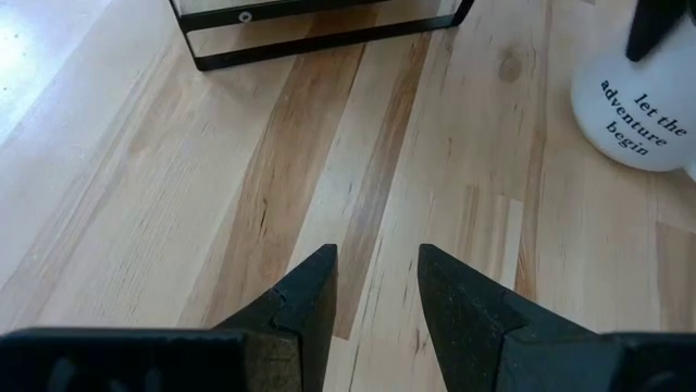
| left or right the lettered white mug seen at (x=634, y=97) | right |
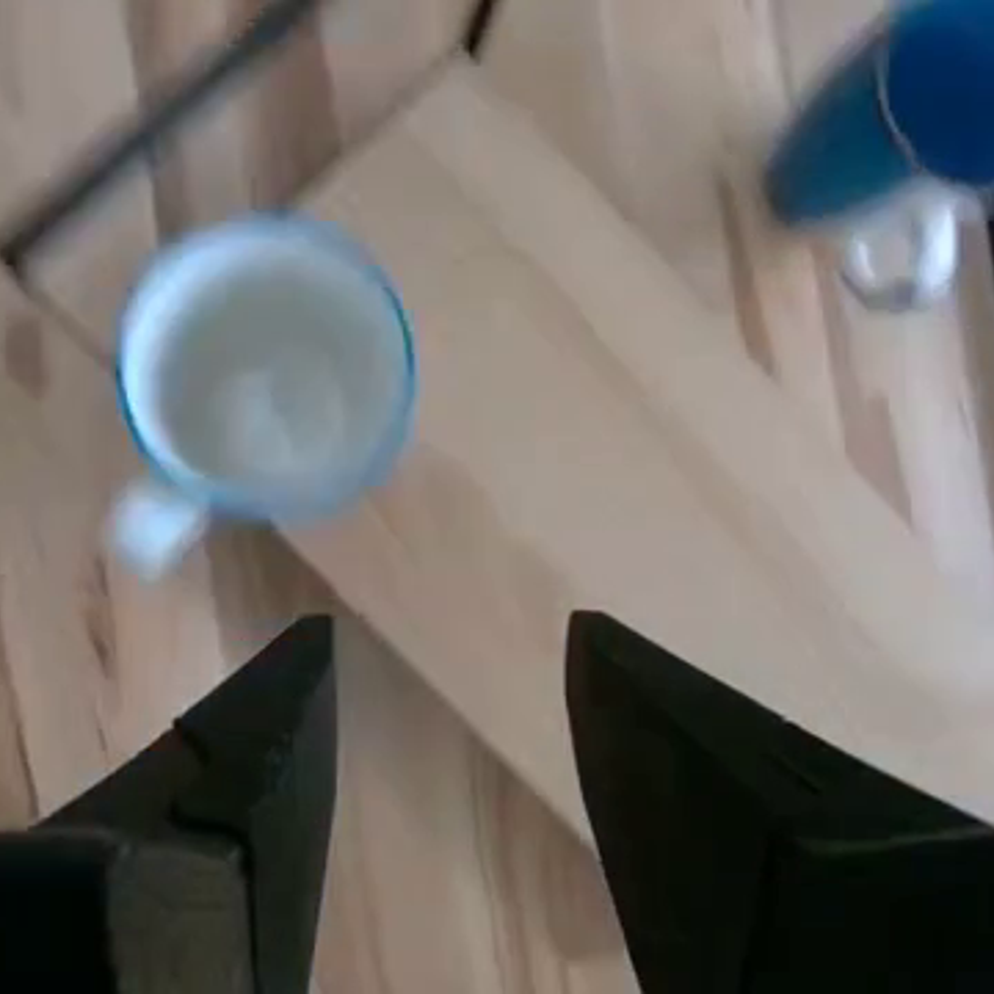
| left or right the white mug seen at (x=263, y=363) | left |
